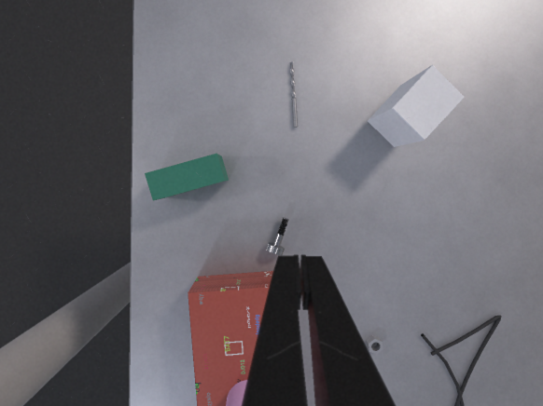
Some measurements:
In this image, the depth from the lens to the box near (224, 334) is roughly 11.7 in.
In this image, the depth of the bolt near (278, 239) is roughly 13.0 in.
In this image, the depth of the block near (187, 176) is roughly 11.4 in.
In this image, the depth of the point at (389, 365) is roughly 14.2 in.
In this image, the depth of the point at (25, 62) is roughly 38.1 in.
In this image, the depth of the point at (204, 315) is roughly 11.6 in.
